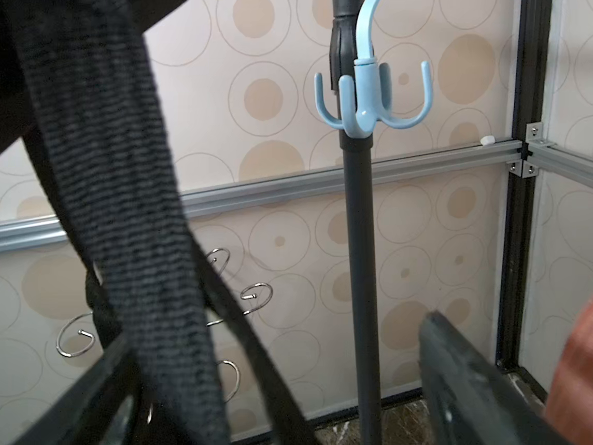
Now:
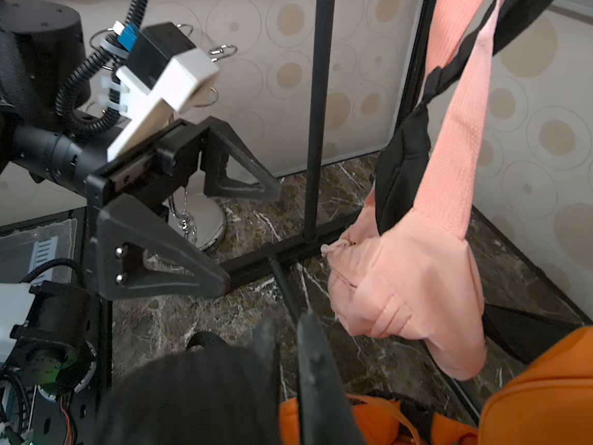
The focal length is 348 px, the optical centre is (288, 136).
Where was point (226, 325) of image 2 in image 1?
out of view
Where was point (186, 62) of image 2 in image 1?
out of view
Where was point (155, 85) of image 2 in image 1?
out of view
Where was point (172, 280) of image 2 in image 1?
moved
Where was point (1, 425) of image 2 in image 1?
out of view
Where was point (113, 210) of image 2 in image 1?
moved
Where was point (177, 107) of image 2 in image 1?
out of view
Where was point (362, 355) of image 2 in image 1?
out of view
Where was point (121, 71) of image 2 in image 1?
out of view
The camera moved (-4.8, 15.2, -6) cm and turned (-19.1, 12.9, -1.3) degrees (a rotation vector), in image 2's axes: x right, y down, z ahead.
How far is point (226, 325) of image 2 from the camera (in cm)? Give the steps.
In image 1: out of view, so can't triangulate
Depth by eye ≈ 54.1 cm
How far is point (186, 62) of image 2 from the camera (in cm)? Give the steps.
In image 1: out of view, so can't triangulate
Depth by eye ≈ 20.8 cm
